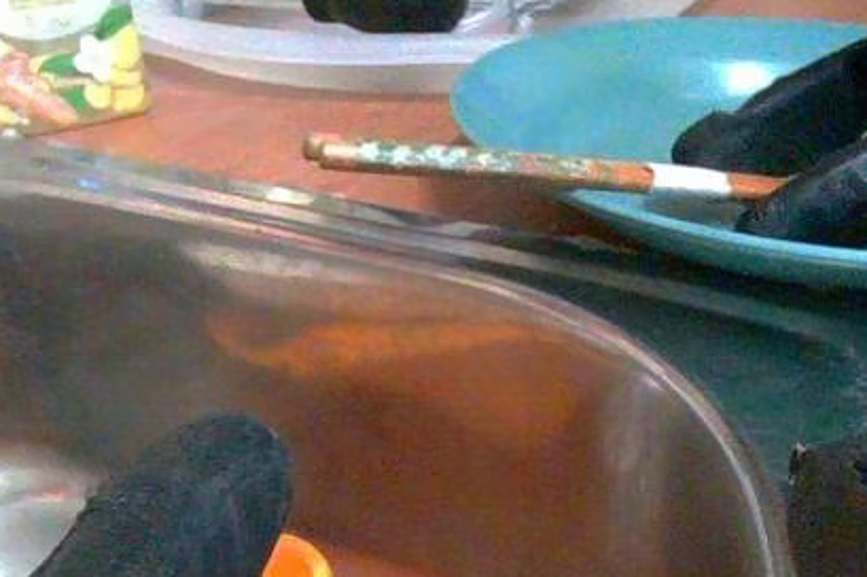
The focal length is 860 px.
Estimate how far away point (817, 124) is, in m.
0.250
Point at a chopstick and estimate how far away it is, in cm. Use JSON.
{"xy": [329, 151], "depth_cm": 20.0}
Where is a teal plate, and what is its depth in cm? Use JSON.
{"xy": [603, 92], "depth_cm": 34.6}
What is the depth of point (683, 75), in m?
0.367
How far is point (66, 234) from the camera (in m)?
0.322
